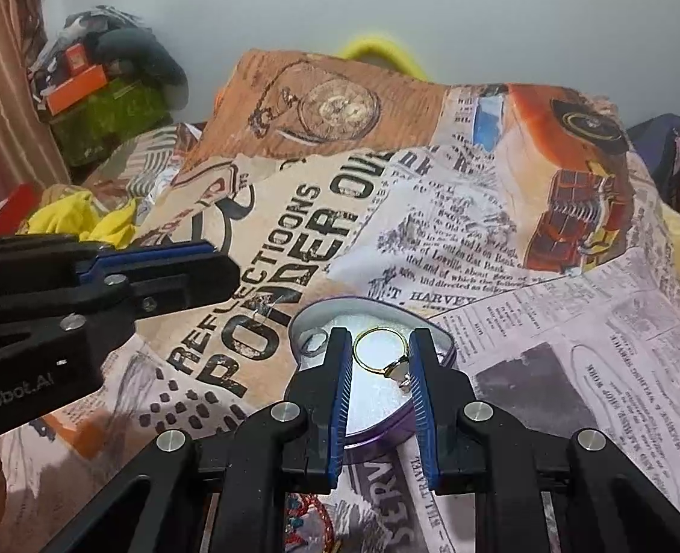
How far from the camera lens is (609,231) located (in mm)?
299

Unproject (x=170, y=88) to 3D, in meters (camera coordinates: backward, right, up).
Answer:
(-1.485, -0.837, 0.870)

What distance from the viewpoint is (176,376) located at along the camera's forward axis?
236 mm

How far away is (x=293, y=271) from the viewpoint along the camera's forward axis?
28.9 cm

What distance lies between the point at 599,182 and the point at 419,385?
45.1cm

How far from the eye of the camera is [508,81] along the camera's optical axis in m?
1.095

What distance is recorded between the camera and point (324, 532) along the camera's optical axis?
15.6 cm

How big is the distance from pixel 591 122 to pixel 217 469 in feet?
2.177

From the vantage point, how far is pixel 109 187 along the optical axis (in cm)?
89.2

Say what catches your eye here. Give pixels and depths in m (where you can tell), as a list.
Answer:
- purple heart-shaped tin [379,432]: 0.172 m
- small charm [379,350]: 0.214 m
- silver ring [313,341]
- red beaded bracelet [313,544]

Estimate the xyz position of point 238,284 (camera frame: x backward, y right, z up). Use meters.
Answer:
(-0.138, -0.039, -0.003)

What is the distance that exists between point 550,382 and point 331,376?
6.35 inches

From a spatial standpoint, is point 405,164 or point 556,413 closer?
point 556,413

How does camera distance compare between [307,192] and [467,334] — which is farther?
[307,192]

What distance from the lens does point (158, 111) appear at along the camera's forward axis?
1.492 metres

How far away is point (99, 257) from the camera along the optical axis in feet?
0.388

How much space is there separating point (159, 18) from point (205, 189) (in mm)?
1393

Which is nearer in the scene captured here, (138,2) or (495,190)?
(495,190)
